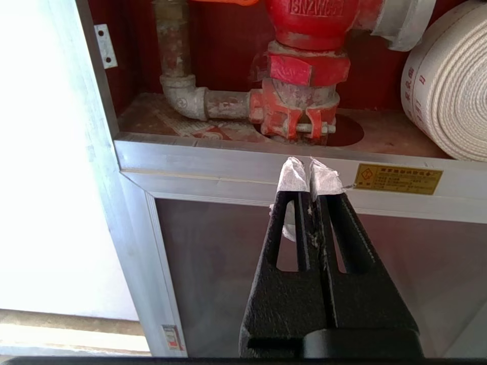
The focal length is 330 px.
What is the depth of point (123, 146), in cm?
36.3
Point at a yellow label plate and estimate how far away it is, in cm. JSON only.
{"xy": [398, 179], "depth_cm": 37.2}
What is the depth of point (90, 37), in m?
0.30
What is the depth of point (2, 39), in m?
0.51
